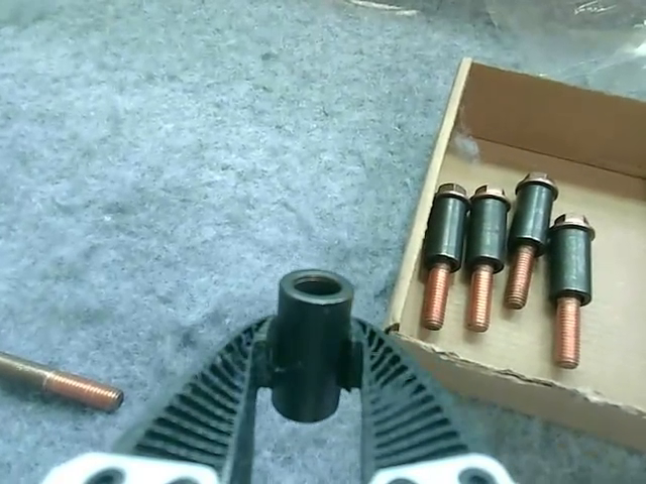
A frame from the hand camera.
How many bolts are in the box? Four
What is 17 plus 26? 17 plus 26 is 43.
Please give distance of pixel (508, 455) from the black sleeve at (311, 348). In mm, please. 116 mm or so.
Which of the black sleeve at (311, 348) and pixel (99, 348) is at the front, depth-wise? The closer one is the black sleeve at (311, 348).
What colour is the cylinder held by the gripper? The cylinder in the gripper is black.
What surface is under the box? It is sitting on a fuzzy, blue-grey fabric surface.
